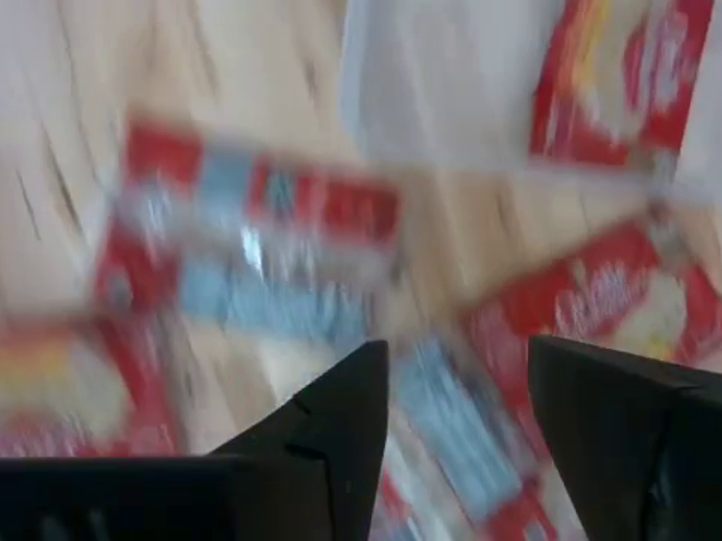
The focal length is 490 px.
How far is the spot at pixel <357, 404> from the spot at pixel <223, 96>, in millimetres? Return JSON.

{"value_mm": 282}

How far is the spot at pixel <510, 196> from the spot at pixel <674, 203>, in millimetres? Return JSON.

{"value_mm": 109}

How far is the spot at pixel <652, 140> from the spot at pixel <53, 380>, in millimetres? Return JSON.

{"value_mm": 392}

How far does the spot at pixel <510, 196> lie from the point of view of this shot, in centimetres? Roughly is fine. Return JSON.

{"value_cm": 31}

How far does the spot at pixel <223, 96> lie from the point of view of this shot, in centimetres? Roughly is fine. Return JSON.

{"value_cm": 31}

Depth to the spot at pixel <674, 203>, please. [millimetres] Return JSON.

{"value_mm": 299}

